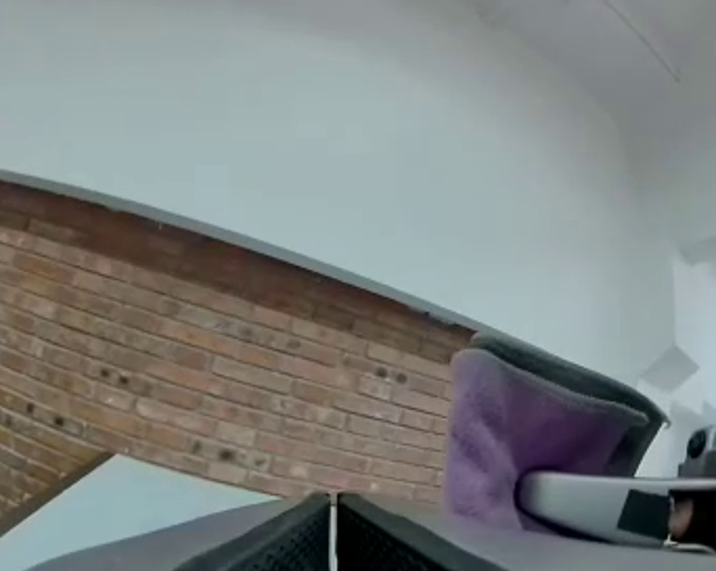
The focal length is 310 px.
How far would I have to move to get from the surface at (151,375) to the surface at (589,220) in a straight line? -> 165.8 cm
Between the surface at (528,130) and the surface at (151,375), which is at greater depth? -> the surface at (528,130)
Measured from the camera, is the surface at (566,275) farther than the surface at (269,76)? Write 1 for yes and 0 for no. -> 1
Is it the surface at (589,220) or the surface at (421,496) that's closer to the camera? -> the surface at (421,496)
